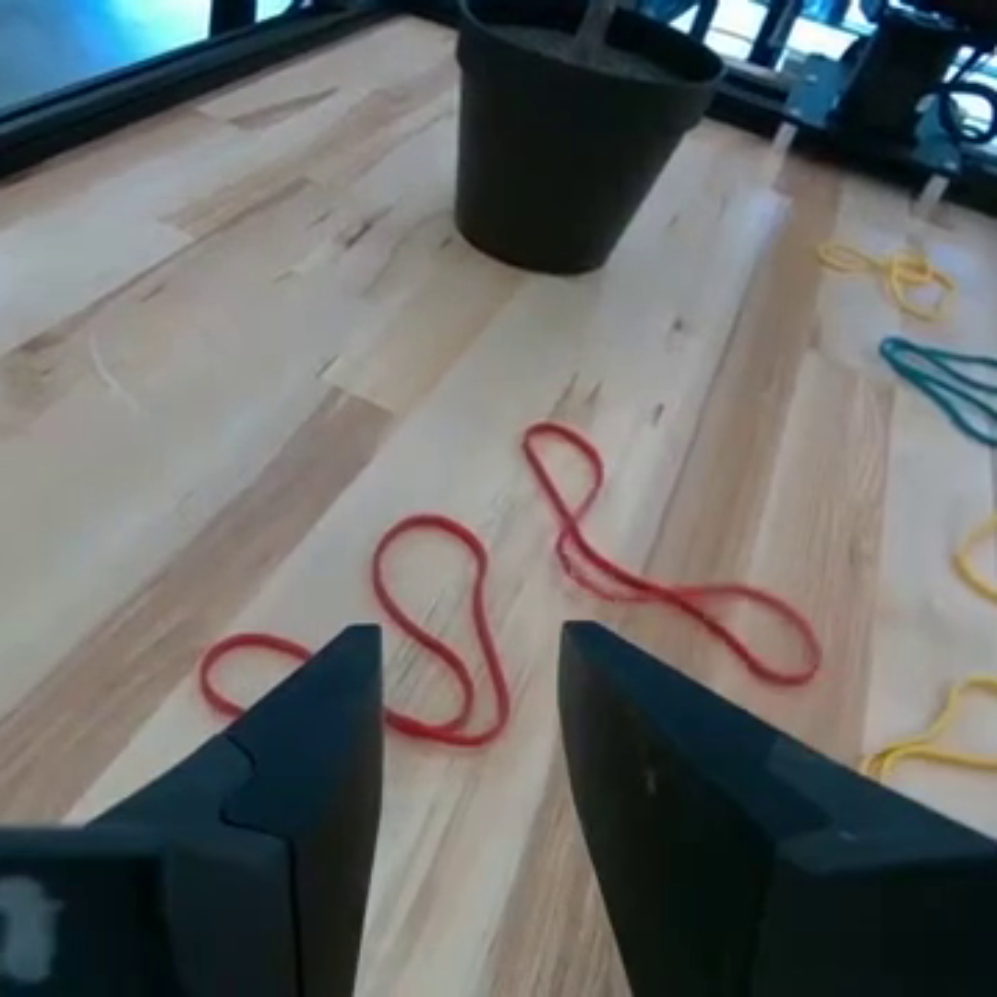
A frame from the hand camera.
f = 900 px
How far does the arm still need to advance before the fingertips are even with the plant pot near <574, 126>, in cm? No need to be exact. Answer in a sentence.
The approach-axis offset between the TCP and the plant pot near <574, 126> is 32 cm.
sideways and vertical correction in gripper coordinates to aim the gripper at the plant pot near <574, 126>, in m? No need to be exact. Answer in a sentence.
To line the gripper up with the plant pot near <574, 126> in its own frame, it should move 0.06 m right and 0.08 m up.
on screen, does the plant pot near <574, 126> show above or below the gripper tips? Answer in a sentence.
In the picture, the plant pot near <574, 126> is above the gripper tips.
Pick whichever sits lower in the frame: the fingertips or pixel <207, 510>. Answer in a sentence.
In the frame, the fingertips appear lower than pixel <207, 510>.
